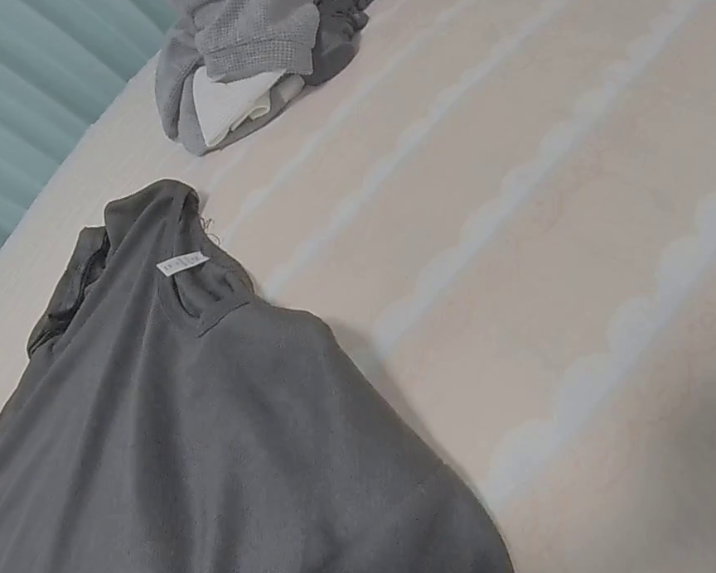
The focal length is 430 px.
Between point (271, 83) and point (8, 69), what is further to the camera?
point (8, 69)

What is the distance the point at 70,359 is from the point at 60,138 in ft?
4.454

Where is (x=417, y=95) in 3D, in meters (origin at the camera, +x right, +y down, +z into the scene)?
(0.039, -0.119, 0.274)

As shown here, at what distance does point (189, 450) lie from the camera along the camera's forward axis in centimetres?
18.1

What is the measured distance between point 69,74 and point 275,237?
1454 millimetres

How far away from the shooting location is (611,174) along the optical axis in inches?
6.92

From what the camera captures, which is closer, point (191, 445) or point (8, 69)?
point (191, 445)

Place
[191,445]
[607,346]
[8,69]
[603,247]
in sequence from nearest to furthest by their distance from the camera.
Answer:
[607,346]
[603,247]
[191,445]
[8,69]

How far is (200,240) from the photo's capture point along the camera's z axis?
0.964ft

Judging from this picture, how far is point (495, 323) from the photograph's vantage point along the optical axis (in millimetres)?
164

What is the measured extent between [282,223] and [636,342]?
198 millimetres

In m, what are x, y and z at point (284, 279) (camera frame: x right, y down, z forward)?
(-0.039, -0.004, 0.236)

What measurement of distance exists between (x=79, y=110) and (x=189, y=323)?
4.817ft

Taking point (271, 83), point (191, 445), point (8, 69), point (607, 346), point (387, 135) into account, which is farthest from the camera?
point (8, 69)

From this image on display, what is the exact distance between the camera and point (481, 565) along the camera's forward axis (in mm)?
106

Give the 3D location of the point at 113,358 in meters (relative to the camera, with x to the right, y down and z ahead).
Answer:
(-0.164, 0.043, 0.259)

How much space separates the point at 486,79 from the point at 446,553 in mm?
246

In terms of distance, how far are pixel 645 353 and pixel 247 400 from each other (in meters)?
0.148

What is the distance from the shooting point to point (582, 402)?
0.132m

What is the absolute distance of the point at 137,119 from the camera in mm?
674

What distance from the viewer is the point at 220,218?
311 mm

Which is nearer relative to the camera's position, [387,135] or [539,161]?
[539,161]

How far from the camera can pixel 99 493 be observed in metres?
0.204
